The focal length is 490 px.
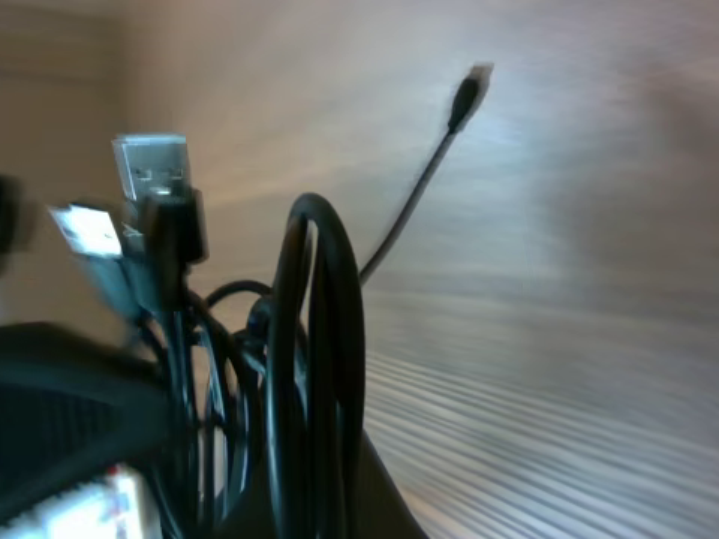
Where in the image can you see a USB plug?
(155, 162)

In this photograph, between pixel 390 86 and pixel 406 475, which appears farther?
pixel 406 475

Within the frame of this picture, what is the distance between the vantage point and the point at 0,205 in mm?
172

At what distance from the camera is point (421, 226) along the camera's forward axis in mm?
293

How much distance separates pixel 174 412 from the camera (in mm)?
140

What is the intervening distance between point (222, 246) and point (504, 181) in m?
0.37

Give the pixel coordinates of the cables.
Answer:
[318,315]

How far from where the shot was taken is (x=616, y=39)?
19.6 cm

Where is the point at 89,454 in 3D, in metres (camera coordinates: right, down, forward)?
(-0.079, 0.054, 0.136)

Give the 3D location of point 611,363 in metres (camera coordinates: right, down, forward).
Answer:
(0.108, 0.040, 0.215)

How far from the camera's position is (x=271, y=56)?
0.40 m

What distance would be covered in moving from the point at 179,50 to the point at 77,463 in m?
0.56

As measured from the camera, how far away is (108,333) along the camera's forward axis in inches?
34.08

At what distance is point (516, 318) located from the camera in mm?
249

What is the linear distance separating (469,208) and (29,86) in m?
0.85

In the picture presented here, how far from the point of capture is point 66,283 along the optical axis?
2.687ft

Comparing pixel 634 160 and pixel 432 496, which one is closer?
pixel 634 160

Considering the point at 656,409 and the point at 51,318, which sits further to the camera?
the point at 51,318

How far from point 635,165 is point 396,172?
5.44 inches
